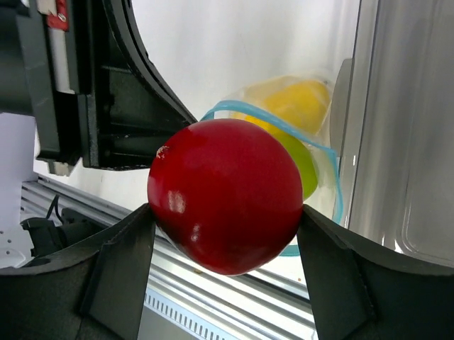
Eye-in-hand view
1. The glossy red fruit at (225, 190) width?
Approx. 7.0cm
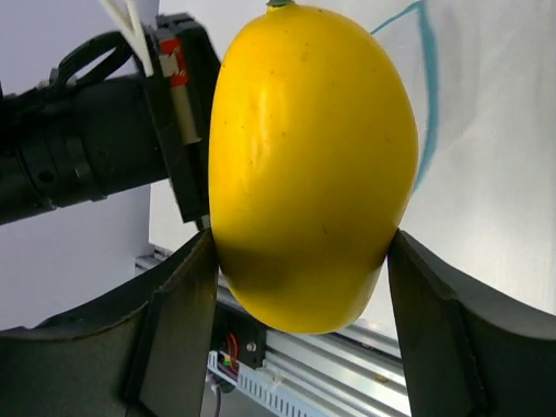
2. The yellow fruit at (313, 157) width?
Approx. 5.9cm
